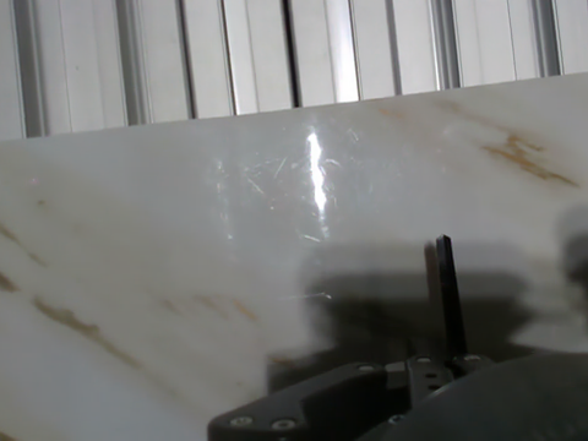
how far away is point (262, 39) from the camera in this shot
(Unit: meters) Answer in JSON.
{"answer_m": 0.249}
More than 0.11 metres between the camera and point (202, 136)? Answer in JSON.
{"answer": true}
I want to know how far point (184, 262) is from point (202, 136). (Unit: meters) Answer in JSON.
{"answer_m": 0.056}
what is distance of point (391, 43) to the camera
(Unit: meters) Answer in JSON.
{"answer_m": 0.246}
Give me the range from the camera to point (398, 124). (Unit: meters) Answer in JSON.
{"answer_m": 0.243}
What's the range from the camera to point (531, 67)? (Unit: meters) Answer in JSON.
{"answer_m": 0.242}
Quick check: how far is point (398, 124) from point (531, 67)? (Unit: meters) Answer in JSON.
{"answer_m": 0.065}
